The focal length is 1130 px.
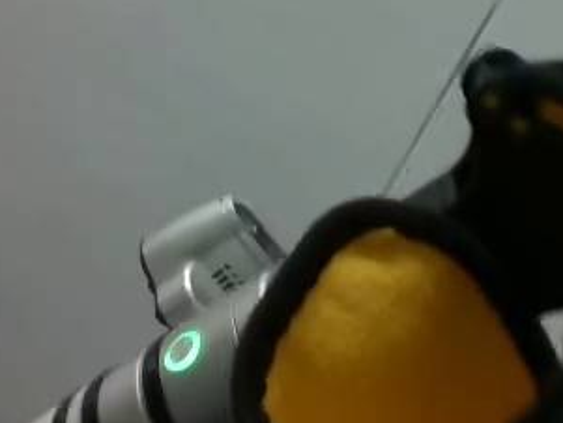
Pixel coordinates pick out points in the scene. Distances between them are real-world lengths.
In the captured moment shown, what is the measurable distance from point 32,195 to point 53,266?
0.038m

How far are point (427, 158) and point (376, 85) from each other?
0.051 meters

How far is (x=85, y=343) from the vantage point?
0.605 meters

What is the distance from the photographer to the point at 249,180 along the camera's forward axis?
62.2 centimetres

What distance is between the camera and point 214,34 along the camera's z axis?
61.9 cm

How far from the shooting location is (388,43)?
0.640 meters

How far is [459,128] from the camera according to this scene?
64.9cm

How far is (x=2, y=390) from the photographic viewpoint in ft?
1.961

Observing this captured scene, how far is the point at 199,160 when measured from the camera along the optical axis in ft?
2.022

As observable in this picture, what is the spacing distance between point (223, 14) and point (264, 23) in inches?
0.91

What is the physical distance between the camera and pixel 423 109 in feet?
2.114

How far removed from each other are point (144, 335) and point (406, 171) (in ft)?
0.556

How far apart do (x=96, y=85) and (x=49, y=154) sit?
43 millimetres

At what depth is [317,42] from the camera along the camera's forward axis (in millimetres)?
631

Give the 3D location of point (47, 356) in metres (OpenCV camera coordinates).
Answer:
(-0.118, 0.073, 0.601)

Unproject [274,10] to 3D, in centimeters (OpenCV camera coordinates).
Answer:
(-0.4, -11.2, 62.6)

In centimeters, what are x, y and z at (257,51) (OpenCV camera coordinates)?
(-1.4, -8.8, 62.4)
